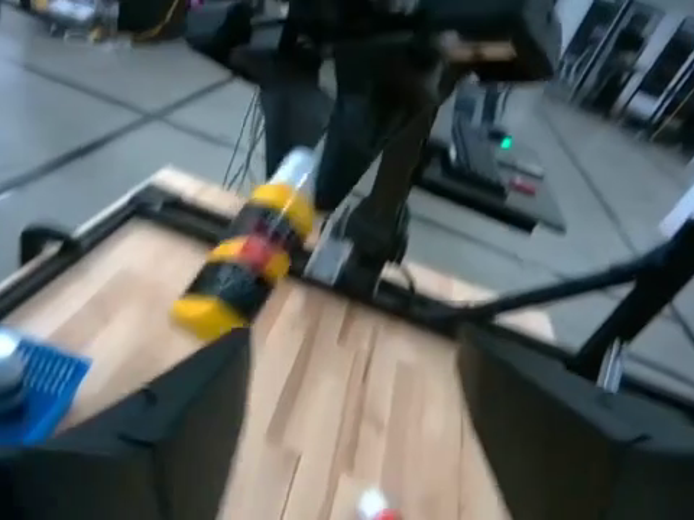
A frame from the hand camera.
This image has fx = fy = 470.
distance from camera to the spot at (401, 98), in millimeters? 219 mm
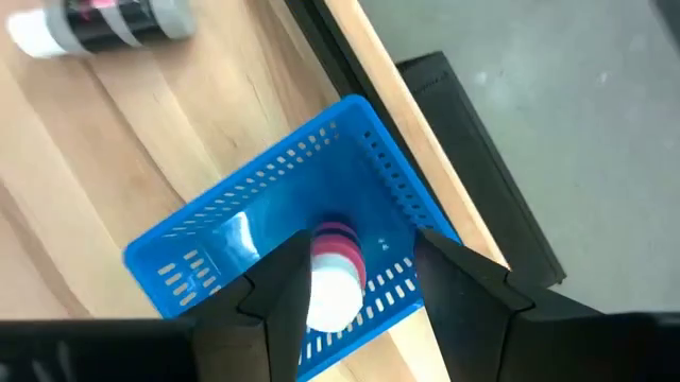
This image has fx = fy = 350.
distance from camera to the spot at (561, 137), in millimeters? 1103 mm
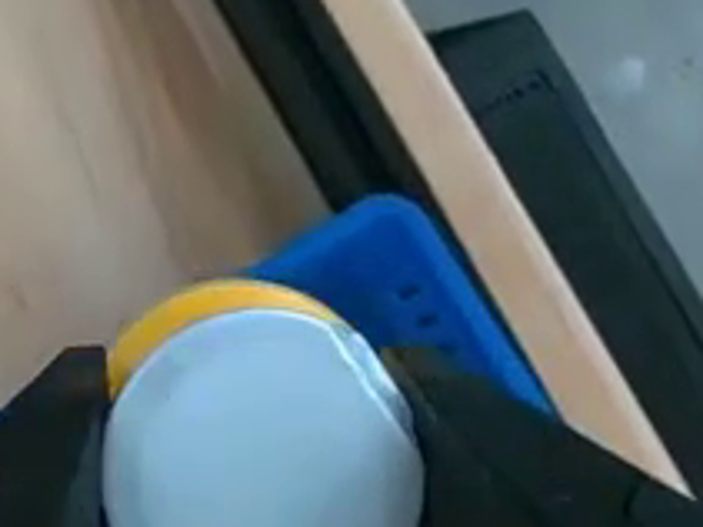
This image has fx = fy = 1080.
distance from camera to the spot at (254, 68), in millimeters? 274 mm
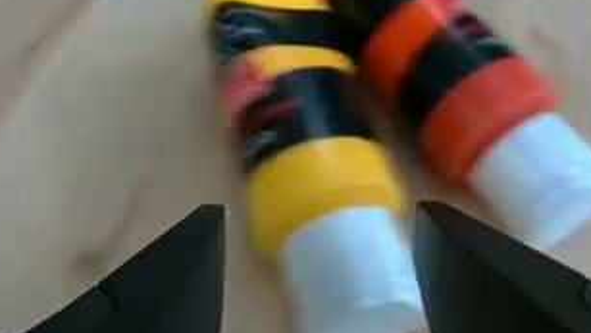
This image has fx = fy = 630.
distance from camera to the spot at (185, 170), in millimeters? 168 mm
